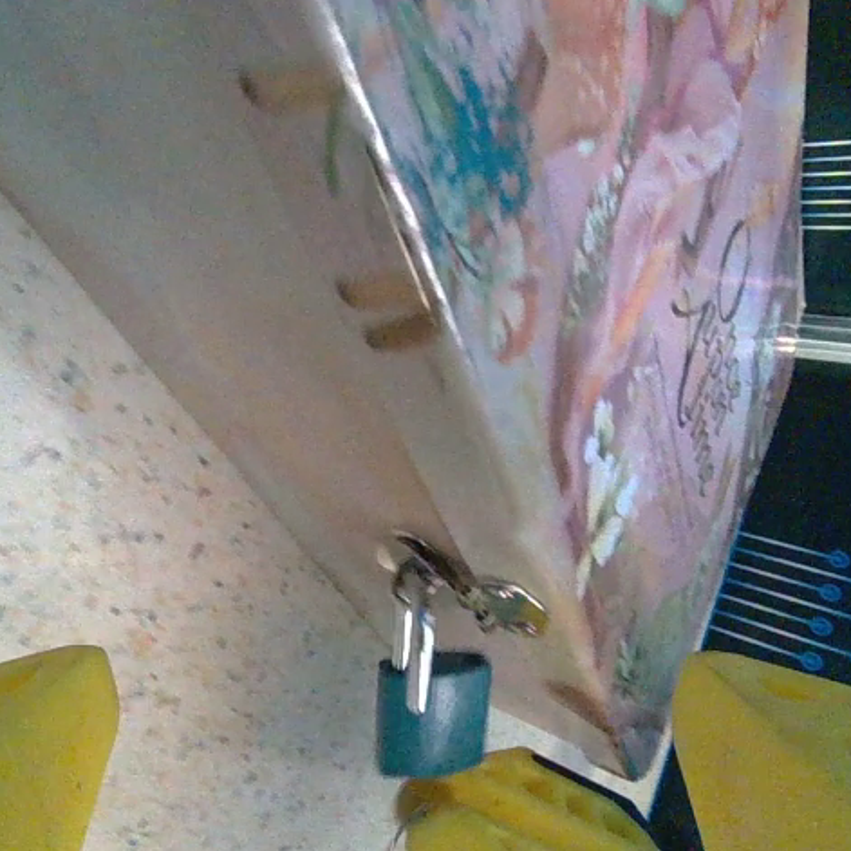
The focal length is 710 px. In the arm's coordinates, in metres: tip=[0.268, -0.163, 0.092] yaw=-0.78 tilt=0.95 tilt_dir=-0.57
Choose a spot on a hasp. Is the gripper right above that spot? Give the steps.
Hasp: at (485, 600)
Spot straight below the gripper: (63, 526)
Error right in the picture ≈ 0.040 m
Error up in the picture ≈ -0.009 m
Picture right, in the arm's axes = (cos(yaw), sin(yaw)) = (cos(-0.78), sin(-0.78)) = (0.711, -0.703)
Picture up, in the arm's axes = (-sin(yaw), cos(yaw)) = (0.703, 0.711)
Move = error right × picture right + error up × picture up = 0.040 × (0.711, -0.703) + (-0.009) × (0.703, 0.711) = (0.022, -0.035) m
Goal = tip + move = (0.268, -0.163) + (0.022, -0.035) = (0.290, -0.198) m
Length of the move = √(0.022² + (-0.035)²) = 0.041 m
Lined up (within 0.02 m)? 0.041 ≥ 0.02, so no
